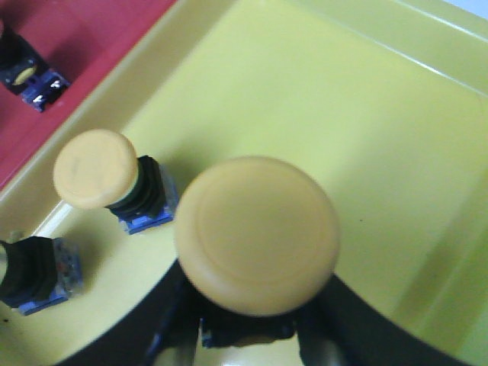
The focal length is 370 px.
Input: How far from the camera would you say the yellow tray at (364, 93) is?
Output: That's 23.9 centimeters.
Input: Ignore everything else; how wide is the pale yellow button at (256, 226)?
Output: About 3.4 centimeters across.
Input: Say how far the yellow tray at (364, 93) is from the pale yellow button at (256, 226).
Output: roughly 18.8 centimeters
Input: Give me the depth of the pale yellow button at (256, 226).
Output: 7.8 centimeters or so.
